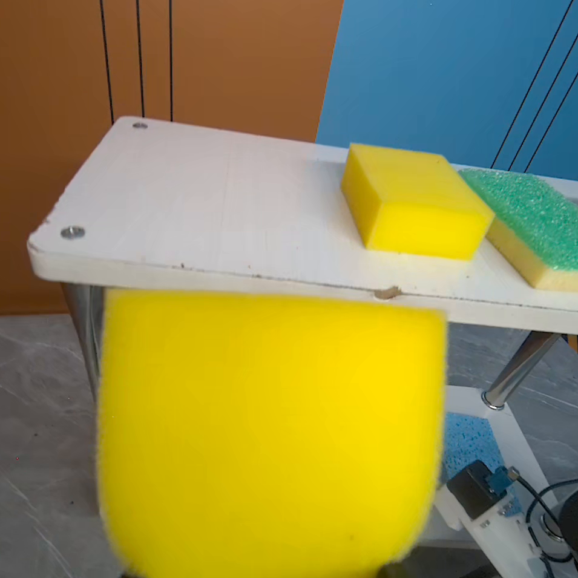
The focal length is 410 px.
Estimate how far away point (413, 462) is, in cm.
7.7
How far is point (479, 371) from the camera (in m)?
0.683
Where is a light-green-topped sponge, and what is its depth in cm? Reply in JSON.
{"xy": [557, 246], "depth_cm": 23.1}
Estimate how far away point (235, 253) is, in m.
0.217
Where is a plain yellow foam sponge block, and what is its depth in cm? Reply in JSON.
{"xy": [271, 402], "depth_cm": 7.2}
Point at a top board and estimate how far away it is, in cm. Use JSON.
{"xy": [190, 208], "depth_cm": 24.5}
